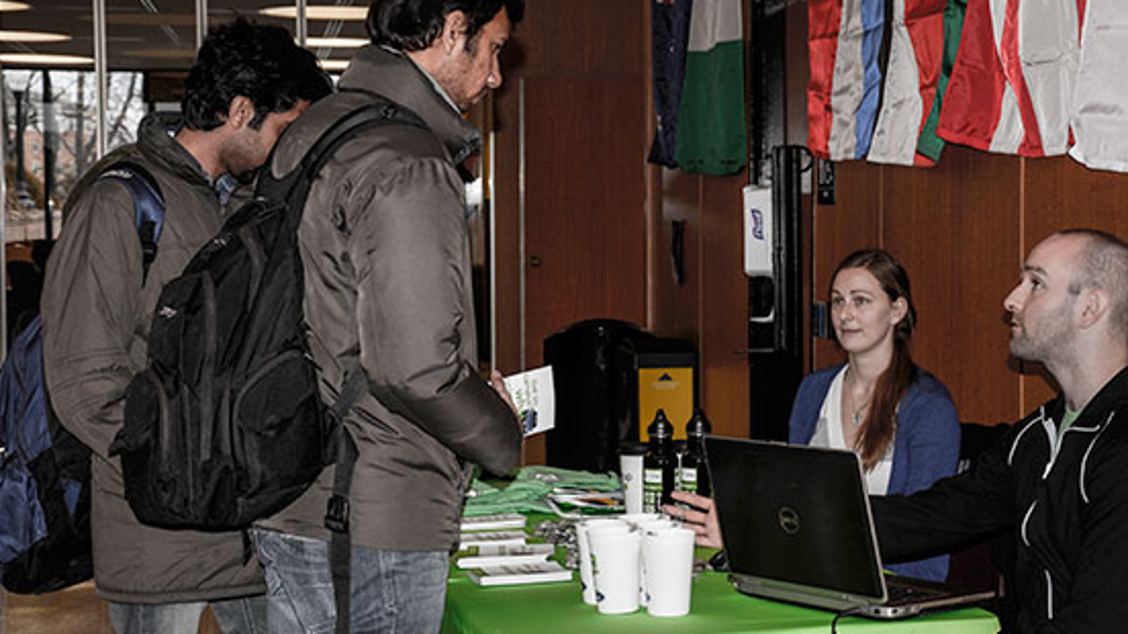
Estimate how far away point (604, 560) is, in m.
2.299
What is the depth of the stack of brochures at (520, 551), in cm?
278.3
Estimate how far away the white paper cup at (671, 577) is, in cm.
222.5
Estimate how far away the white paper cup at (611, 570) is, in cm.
224.6
